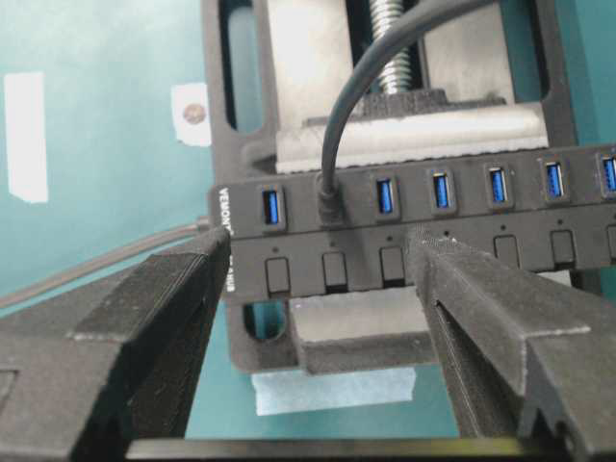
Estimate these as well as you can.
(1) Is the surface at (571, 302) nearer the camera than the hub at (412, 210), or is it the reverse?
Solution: surface at (571, 302)
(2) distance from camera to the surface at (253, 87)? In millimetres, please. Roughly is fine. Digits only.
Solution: 293
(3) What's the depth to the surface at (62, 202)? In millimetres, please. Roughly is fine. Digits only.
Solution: 288
